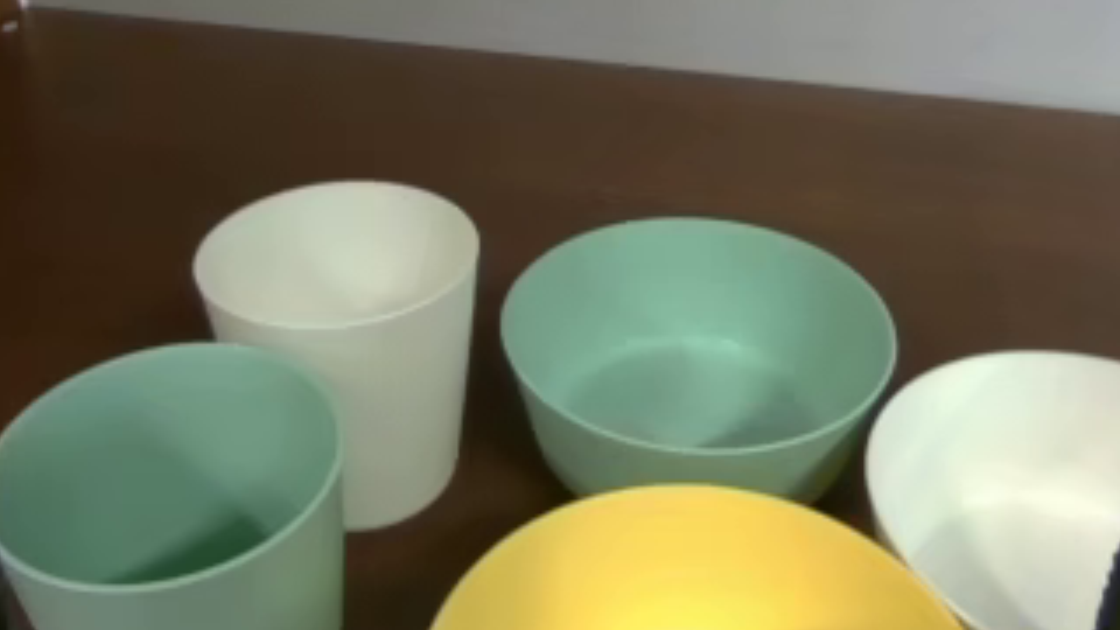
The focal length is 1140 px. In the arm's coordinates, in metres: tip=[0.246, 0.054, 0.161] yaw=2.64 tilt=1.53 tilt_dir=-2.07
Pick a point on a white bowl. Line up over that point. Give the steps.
White bowl: at (1041, 453)
Going straight down, the gripper lands: below the image
Offset right in the image ≈ 0.140 m
Offset up in the image ≈ 0.196 m
Image right, in the arm's axes = (cos(yaw), sin(yaw)) = (cos(2.64), sin(2.64)) = (-0.877, 0.481)
Image up, in the arm's axes = (-sin(yaw), cos(yaw)) = (-0.481, -0.877)
Move = offset right × image right + offset up × image up = 0.140 × (-0.877, 0.481) + 0.196 × (-0.481, -0.877) = (-0.217, -0.105) m
New position = tip + move = (0.246, 0.054) + (-0.217, -0.105) = (0.029, -0.051) m
Length of the move = √((-0.217)² + (-0.105)²) = 0.241 m
Lined up already (within 0.02 m)? 0.241 ≥ 0.02, so no
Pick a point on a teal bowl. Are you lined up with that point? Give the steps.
Teal bowl: at (698, 334)
Going straight down, the gripper lands: below the image
Offset right in the image ≈ 0.044 m
Offset up in the image ≈ 0.268 m
Image right, in the arm's axes = (cos(yaw), sin(yaw)) = (cos(2.64), sin(2.64)) = (-0.877, 0.481)
Image up, in the arm's axes = (-sin(yaw), cos(yaw)) = (-0.481, -0.877)
Move = offset right × image right + offset up × image up = 0.044 × (-0.877, 0.481) + 0.268 × (-0.481, -0.877) = (-0.167, -0.214) m
New position = tip + move = (0.246, 0.054) + (-0.167, -0.214) = (0.079, -0.160) m
Length of the move = √((-0.167)² + (-0.214)²) = 0.271 m
Lined up (within 0.02 m)? 0.271 ≥ 0.02, so no
